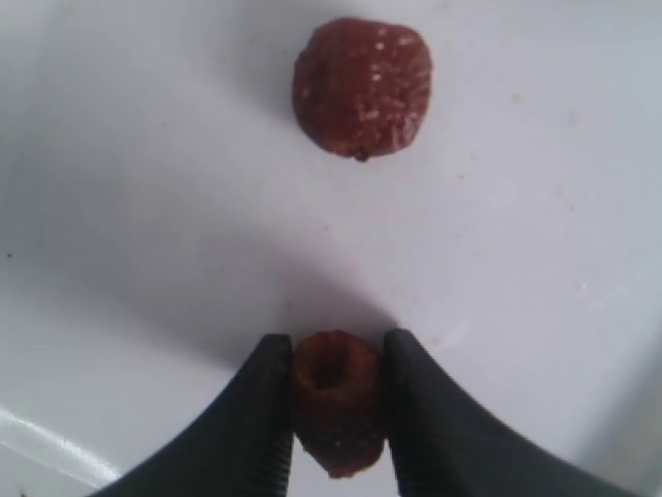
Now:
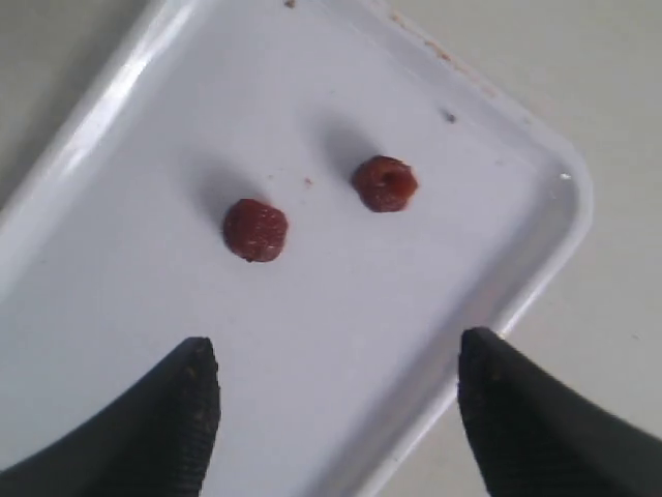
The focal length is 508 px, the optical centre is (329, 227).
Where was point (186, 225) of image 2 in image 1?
[228, 122]
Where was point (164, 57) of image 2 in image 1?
out of view
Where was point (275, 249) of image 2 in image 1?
[419, 116]
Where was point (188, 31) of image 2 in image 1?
out of view
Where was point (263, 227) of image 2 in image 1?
[387, 72]
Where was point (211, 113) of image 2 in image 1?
out of view
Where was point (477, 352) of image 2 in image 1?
on the gripper
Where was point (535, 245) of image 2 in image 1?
out of view
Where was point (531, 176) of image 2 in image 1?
out of view
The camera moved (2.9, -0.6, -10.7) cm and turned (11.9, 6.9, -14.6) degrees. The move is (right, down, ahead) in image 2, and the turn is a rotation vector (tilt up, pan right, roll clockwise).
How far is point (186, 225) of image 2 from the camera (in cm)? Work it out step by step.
Match in image 1: (228, 122)
Lens distortion: small
With the camera's turn undone = (228, 122) rotated by (-11.9, -6.9, 14.6) degrees = (183, 197)
Shift in y = 197 - 225 = -28 px
Pixels from centre = 197 - 227 = -30 px
Depth = (focal length * move down - pixels from centre * move ahead) / shift = (508 * (-0.6) - (-30) * (-10.7)) / (-28) = (-304.8 - 321) / (-28) = -625.8 / (-28) = 22.3 cm
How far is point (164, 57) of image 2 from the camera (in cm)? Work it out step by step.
Match in image 1: out of view, so can't triangulate
Depth ≈ 22.3 cm
